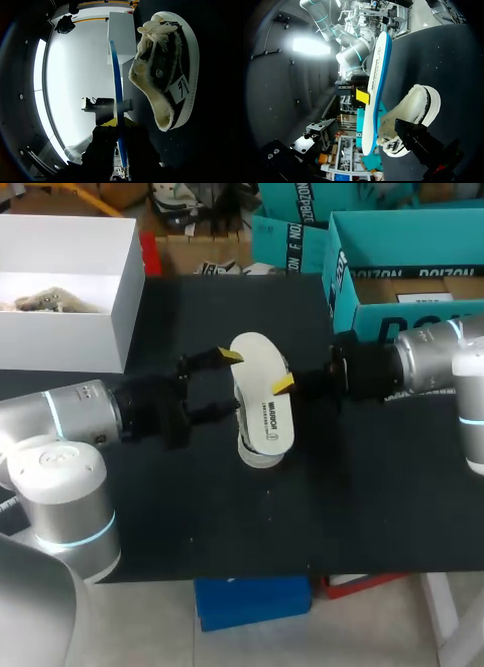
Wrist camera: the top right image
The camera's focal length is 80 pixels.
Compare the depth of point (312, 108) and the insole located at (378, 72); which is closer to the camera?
The insole located at (378, 72)

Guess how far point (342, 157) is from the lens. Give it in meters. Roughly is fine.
Roughly 1.6 m

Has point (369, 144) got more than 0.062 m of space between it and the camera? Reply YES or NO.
YES

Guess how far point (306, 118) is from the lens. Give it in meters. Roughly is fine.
Roughly 2.7 m

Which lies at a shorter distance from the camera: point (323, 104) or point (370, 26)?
Point (370, 26)

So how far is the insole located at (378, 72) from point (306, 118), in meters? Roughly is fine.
Roughly 4.0 m

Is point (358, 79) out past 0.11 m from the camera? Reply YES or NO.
YES

